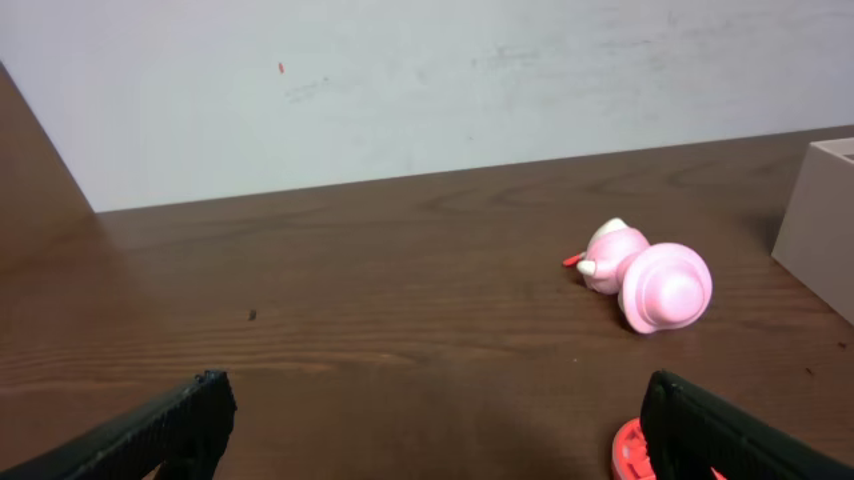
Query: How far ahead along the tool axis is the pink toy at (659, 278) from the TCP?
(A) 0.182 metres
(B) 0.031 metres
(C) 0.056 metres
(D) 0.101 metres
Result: A
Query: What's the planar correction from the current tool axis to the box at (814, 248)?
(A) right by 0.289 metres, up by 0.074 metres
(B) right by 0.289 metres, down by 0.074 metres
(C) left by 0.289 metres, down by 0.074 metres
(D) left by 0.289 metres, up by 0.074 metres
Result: B
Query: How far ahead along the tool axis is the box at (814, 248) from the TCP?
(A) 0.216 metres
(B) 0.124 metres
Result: A
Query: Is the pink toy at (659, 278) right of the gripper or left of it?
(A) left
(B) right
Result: B
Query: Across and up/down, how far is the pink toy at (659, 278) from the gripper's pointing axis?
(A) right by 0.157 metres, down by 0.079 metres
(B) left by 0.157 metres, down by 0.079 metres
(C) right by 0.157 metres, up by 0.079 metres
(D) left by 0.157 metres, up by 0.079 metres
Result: A
